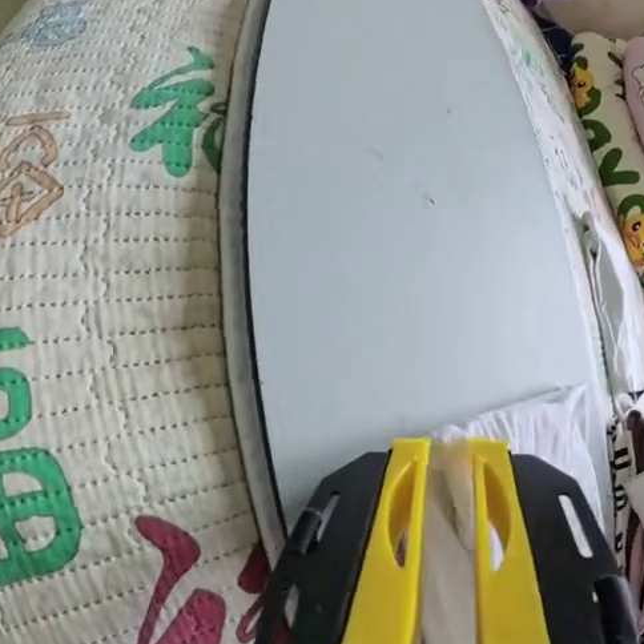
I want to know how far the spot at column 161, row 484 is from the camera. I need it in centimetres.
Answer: 12.5
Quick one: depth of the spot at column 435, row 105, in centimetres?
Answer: 30.5
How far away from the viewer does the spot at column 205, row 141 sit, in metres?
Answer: 0.185
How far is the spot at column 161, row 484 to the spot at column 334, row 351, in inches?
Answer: 3.5
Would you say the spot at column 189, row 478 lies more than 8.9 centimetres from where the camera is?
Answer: Yes.
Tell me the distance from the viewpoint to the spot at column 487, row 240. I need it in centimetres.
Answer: 28.5
